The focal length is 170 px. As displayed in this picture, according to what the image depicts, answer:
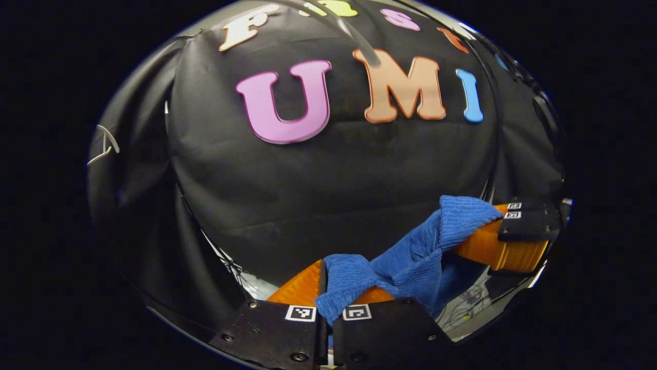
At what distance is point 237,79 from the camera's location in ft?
1.105

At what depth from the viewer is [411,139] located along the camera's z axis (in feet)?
1.619

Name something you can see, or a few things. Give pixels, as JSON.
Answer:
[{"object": "white hanger", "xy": [105, 146]}, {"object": "blue ribbed garment", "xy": [410, 256]}]

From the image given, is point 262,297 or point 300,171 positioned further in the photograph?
point 262,297

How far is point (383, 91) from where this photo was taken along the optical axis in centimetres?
39.3

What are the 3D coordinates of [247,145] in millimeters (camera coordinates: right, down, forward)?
(-247, -151, 441)

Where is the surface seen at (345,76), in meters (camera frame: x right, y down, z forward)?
(0.048, -0.374, 0.373)

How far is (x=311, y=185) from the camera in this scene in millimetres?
517

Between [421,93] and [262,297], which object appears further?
[262,297]

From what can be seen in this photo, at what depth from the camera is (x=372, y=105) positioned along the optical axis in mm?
419

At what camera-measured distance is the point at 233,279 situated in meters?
0.638

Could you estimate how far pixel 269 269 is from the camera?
0.647m

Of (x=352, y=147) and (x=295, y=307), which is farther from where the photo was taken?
(x=352, y=147)

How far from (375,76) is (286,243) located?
0.725 m

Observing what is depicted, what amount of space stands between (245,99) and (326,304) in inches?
21.41

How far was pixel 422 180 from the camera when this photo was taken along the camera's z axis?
1.849ft

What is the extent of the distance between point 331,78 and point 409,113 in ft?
0.908

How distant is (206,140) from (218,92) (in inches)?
7.32
